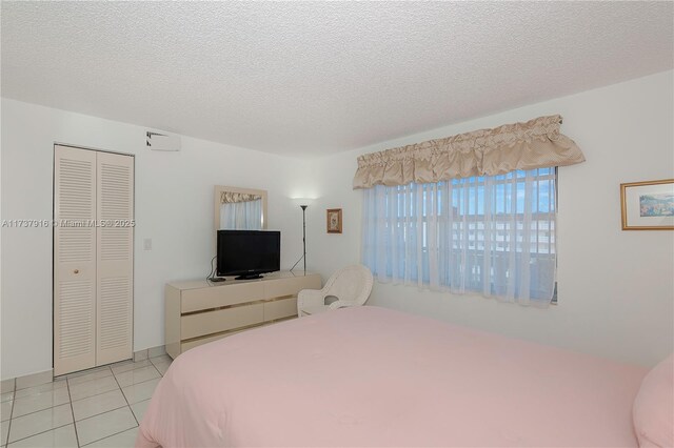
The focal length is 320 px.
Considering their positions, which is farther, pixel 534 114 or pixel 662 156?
pixel 534 114

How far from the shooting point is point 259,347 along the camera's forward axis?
5.92 ft

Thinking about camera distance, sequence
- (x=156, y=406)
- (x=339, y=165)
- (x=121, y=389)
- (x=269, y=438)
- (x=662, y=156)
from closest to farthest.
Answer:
(x=269, y=438) < (x=156, y=406) < (x=662, y=156) < (x=121, y=389) < (x=339, y=165)

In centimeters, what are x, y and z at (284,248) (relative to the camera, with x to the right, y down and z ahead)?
(-76, 36, 462)

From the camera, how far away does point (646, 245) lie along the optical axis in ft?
7.39

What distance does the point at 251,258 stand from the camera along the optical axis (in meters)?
3.87

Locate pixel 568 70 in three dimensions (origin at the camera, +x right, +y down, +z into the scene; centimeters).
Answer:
(158, -105, 218)

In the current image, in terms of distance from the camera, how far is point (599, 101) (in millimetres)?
2447

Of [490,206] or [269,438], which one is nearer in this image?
[269,438]

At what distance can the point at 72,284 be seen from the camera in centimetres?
295

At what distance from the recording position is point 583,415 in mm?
1148

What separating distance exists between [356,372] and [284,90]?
2.06 meters

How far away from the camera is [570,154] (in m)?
2.48

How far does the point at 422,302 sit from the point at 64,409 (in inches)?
127

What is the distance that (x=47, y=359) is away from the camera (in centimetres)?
283

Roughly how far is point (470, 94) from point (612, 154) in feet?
3.73

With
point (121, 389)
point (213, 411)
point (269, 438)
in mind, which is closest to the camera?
point (269, 438)

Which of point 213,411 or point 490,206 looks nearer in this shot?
point 213,411

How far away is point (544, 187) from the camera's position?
8.85 feet

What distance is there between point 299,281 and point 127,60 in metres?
2.86

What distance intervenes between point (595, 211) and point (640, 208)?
0.84ft

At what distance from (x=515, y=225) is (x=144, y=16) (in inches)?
119

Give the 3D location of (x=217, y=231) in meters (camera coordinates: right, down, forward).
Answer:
(-1.38, 0.09, 3.68)
